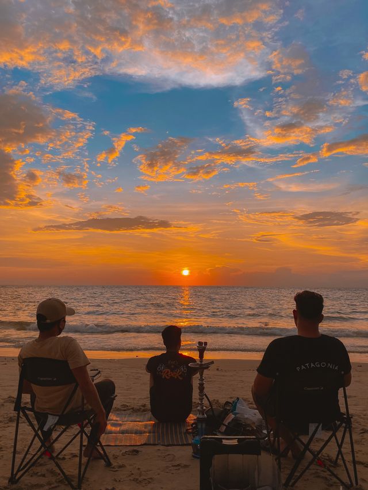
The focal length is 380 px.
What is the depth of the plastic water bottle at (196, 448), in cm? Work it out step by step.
Opposite edges: (196, 435), (195, 458)
Actual span ≈ 24.4 cm
Apparent span = √((196 − 195)² + (458 − 435)²) = 23 px
Distance = focal length × actual span ÷ apparent span = 380 × 24.4 ÷ 23 = 403.1 cm
